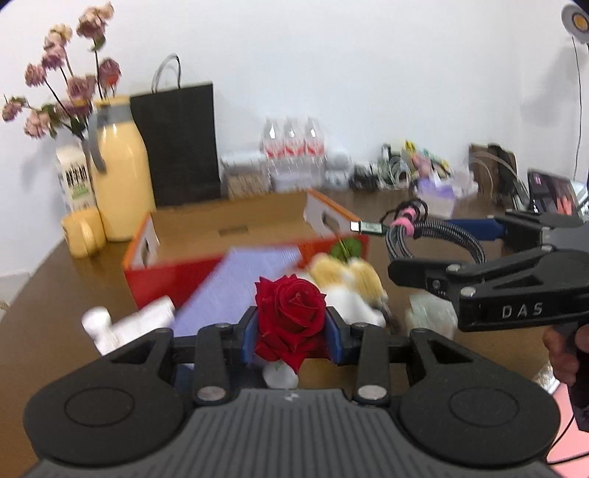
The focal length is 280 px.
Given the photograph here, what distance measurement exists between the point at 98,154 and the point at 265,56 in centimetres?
53.9

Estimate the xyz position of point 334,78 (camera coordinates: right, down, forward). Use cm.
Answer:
(13.1, -52.5, 74.2)

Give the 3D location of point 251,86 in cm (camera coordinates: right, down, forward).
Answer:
(-11.9, -46.0, 69.1)

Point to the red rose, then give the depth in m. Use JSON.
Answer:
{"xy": [291, 313], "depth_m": 0.130}

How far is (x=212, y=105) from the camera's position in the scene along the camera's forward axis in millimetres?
583

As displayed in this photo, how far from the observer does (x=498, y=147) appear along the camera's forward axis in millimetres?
976

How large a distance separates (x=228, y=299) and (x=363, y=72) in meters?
0.860

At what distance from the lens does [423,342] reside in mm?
85

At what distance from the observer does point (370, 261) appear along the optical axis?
0.423 metres

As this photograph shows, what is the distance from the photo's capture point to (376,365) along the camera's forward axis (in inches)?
2.85

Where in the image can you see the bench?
[44,291]

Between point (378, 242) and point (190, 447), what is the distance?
48.5cm

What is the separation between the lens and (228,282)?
24.9cm

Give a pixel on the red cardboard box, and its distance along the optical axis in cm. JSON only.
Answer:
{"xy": [162, 276], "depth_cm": 29.5}

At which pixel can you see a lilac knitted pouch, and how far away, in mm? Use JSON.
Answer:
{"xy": [236, 283], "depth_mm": 239}

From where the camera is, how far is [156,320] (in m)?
0.251

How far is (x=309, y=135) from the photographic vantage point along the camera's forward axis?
776 millimetres

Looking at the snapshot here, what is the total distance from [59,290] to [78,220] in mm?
175

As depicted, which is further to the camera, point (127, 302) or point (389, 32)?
point (389, 32)

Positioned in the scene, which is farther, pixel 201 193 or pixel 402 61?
pixel 402 61

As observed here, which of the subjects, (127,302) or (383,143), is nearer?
(127,302)
